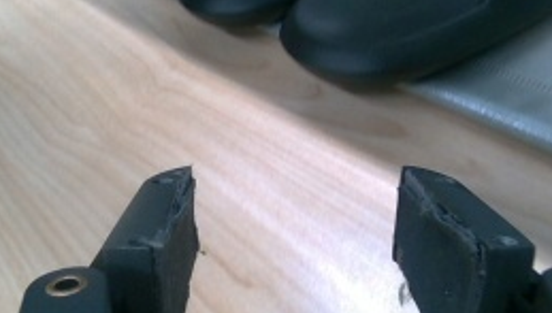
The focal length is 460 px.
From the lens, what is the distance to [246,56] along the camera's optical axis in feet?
0.895

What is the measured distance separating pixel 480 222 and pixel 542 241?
0.348ft

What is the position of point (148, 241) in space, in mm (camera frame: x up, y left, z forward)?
(-13, 20, 71)

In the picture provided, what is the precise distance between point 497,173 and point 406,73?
5.5 cm

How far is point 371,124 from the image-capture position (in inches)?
8.51

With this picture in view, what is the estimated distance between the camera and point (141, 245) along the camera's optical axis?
7.0 centimetres

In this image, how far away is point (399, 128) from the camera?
21.0 centimetres

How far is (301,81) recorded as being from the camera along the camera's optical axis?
247mm

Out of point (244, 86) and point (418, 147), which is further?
point (244, 86)

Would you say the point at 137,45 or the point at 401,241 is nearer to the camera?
the point at 401,241

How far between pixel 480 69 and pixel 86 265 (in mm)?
199

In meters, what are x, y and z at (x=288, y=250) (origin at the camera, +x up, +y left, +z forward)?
(-0.038, -0.005, 0.186)

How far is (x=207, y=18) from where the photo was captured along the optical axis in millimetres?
260

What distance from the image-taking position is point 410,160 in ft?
0.649

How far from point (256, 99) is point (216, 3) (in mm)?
58

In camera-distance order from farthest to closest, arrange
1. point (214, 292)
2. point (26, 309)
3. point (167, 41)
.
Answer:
point (167, 41), point (214, 292), point (26, 309)

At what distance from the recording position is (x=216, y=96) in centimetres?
25.8

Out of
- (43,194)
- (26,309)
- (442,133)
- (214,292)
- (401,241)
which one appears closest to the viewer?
(26,309)

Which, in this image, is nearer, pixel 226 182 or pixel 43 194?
pixel 226 182

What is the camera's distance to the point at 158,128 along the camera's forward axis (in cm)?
25.3

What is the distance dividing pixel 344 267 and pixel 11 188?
194 millimetres

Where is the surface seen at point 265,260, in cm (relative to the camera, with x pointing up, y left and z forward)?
(-4.2, 0.4, 18.6)
